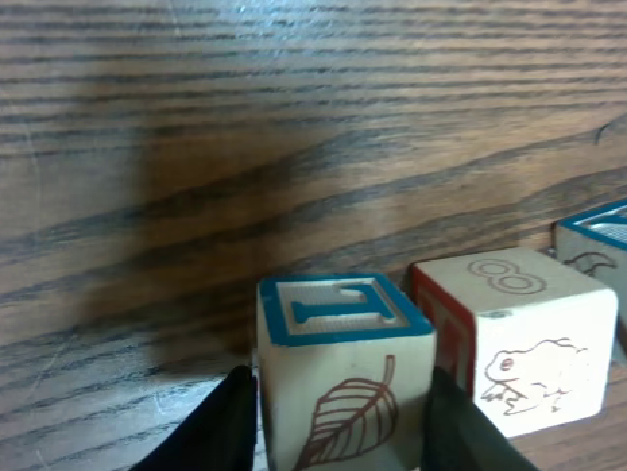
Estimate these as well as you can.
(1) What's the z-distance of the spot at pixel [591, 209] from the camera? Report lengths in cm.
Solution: Close to 10.9 centimetres.
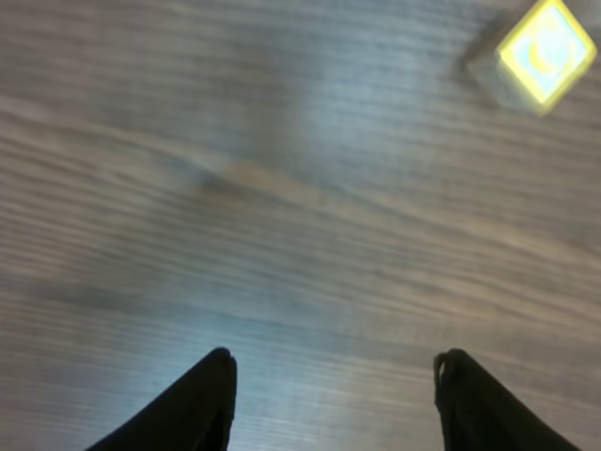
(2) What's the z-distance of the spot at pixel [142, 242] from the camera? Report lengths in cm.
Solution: Close to 18.6 centimetres.
